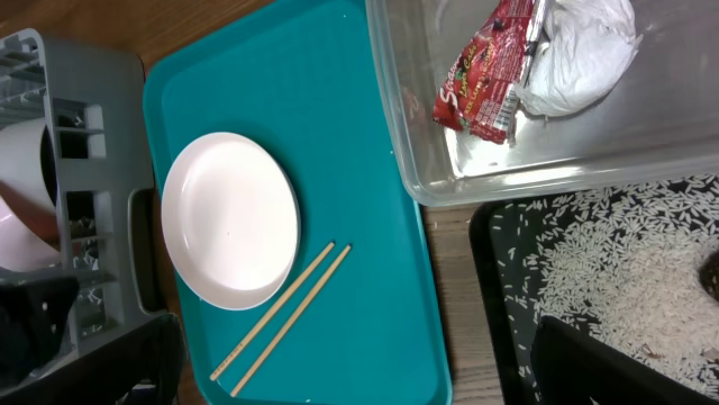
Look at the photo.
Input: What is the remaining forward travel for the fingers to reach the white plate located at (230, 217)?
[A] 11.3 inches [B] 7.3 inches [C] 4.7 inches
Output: [A]
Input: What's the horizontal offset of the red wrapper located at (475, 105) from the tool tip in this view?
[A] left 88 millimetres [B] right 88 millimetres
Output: [B]
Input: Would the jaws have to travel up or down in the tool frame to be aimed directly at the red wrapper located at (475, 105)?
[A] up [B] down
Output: [A]
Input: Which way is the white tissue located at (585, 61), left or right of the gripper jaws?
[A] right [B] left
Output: [A]
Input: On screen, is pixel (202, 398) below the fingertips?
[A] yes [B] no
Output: [A]
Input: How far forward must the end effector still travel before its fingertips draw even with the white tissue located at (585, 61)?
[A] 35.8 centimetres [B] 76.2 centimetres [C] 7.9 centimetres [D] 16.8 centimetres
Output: [D]
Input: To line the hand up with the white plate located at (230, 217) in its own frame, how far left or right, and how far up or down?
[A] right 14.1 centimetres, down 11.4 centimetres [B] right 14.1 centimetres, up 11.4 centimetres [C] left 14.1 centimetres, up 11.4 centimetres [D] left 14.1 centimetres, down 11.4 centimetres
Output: [D]
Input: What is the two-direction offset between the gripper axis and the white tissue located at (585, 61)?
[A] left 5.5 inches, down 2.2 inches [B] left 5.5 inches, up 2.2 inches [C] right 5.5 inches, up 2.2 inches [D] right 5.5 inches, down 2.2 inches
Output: [C]
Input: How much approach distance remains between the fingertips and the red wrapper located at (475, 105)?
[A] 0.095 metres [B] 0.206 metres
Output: [B]
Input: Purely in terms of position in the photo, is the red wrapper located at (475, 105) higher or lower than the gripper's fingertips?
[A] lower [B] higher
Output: [B]
